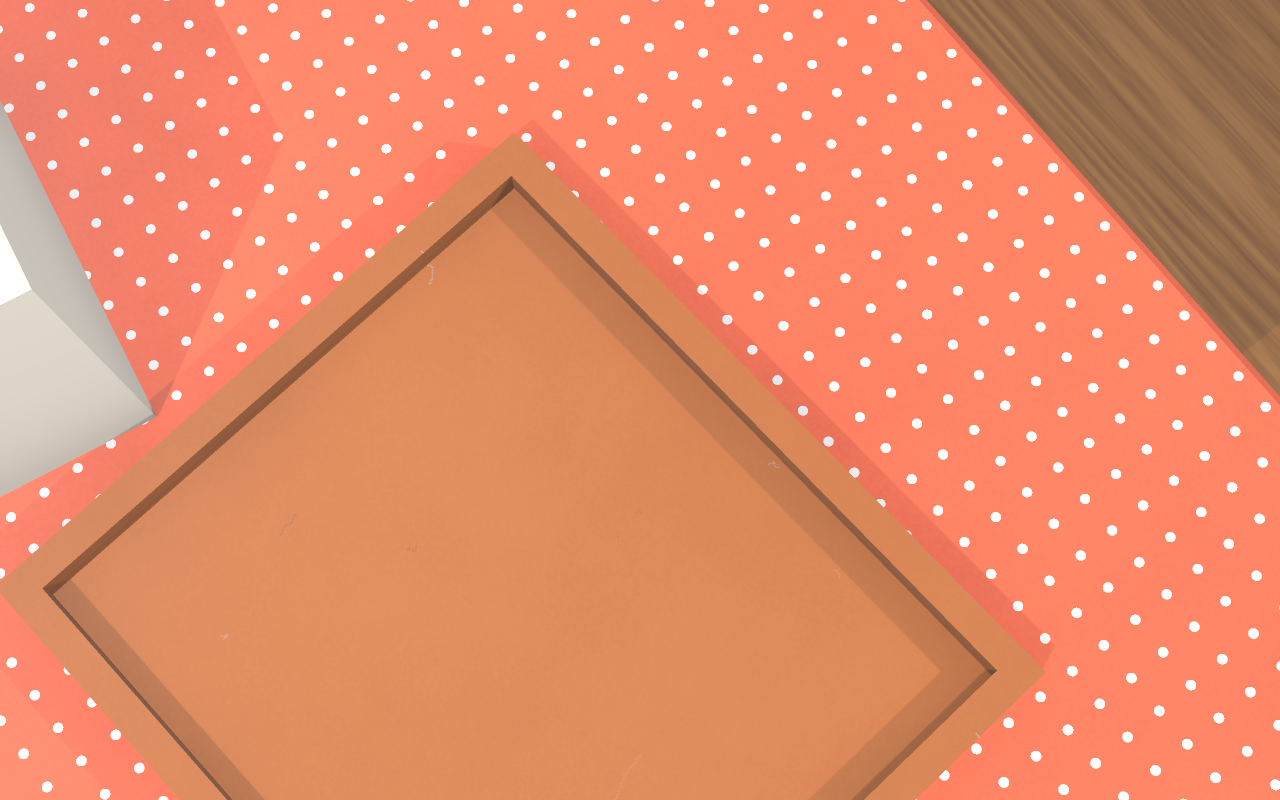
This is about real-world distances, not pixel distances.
The distance of the spot at <245, 751> from the spot at <462, 665> is about 4.4 centimetres.
The distance of the spot at <366, 347> from the spot at <733, 645> is about 9.4 centimetres.
The distance of the spot at <827, 485> from the spot at <758, 208> is about 6.2 centimetres.
The range from the camera to the spot at <733, 645> is 42.3 centimetres.
Seen from the camera, the spot at <366, 347> lies at a depth of 44.0 centimetres.
